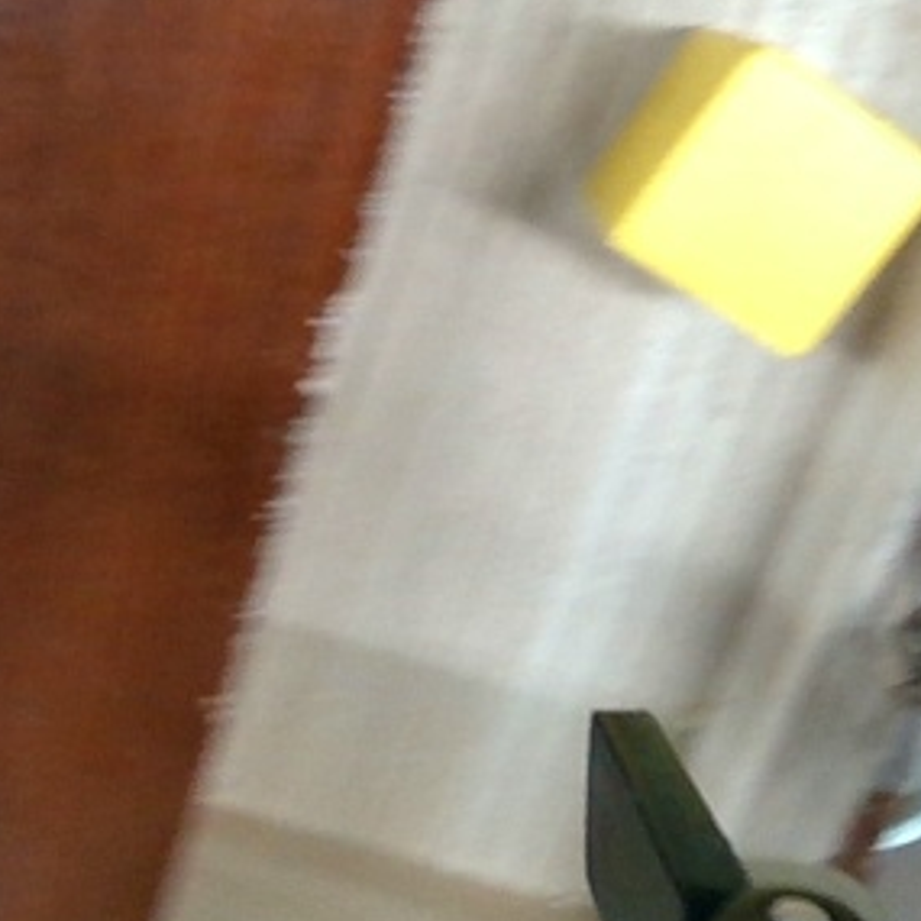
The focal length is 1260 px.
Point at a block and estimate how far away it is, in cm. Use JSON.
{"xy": [770, 192], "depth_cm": 25.4}
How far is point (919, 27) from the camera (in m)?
0.291
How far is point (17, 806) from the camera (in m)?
0.264
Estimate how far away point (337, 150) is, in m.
0.218
